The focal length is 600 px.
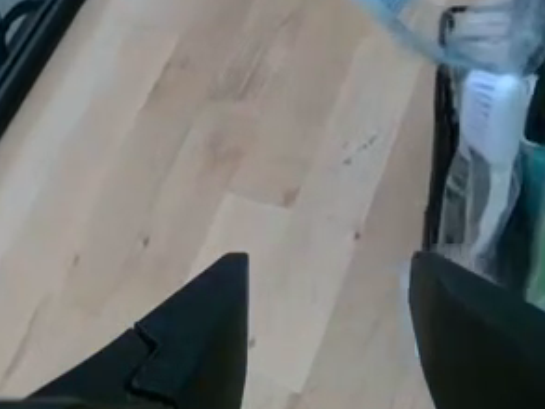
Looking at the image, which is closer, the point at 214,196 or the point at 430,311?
the point at 430,311

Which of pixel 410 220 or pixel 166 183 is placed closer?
pixel 410 220

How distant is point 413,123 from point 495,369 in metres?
0.308

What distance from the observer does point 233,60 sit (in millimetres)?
430

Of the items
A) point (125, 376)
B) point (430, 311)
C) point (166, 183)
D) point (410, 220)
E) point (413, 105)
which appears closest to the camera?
point (125, 376)

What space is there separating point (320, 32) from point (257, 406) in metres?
0.248

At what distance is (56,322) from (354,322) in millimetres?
191

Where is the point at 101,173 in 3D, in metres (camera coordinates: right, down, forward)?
(-0.121, -0.022, 0.425)

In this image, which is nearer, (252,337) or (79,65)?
(252,337)

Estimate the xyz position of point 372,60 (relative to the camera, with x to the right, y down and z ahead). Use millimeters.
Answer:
(66, -96, 395)

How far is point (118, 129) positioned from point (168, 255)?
0.112m

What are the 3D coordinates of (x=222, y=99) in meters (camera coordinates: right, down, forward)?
(-0.035, -0.074, 0.419)

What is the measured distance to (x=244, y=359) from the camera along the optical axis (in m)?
0.099

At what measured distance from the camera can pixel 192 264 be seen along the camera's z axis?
0.375 metres

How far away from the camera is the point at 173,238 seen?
0.386m

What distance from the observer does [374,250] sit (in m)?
0.344

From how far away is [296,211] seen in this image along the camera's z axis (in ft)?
1.207

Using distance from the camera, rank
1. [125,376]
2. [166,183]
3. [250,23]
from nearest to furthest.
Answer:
[125,376] → [166,183] → [250,23]

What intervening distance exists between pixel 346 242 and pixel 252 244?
58 millimetres

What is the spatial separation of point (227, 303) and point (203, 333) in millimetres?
10

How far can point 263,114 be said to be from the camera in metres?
0.404

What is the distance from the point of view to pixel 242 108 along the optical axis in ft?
1.347

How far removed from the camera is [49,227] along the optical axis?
16.52 inches
